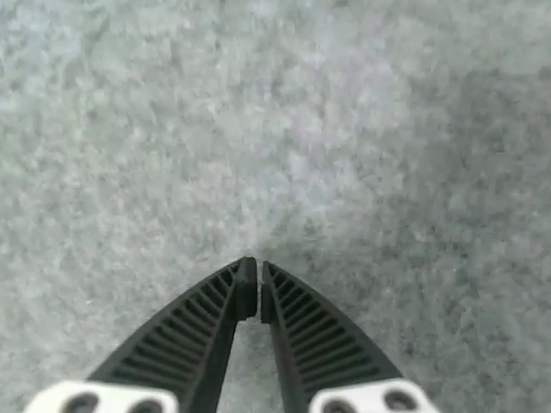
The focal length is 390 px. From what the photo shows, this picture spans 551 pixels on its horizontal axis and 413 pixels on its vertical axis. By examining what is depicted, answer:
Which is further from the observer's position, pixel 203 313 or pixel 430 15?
pixel 430 15

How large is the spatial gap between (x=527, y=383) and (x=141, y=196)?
14.3cm

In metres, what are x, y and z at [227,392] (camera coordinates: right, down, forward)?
(-0.018, 0.060, 0.126)

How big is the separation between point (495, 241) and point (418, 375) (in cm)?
5.1

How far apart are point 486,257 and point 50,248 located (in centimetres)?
15.3

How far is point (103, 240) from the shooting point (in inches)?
5.55

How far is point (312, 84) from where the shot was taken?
0.488ft

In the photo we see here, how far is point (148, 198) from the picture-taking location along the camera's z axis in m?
0.143

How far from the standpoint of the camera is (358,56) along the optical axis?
150 mm

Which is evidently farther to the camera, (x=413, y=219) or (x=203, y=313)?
(x=413, y=219)

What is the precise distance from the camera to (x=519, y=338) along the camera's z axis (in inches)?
4.88

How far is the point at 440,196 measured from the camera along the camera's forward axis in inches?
5.34

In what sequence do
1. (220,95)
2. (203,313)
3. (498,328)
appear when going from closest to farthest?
1. (203,313)
2. (498,328)
3. (220,95)

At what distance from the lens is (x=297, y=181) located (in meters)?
0.140

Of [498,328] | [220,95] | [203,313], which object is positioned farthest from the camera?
[220,95]

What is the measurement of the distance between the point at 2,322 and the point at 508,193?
18.3 centimetres

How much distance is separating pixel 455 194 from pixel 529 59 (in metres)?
0.060

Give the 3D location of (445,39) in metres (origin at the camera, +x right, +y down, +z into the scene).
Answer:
(0.061, -0.064, 0.148)

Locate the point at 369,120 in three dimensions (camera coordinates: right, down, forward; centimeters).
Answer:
(3.1, -3.2, 14.4)

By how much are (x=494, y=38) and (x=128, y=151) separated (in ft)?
0.475

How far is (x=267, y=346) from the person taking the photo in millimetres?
128

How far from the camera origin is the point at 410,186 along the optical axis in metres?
0.137
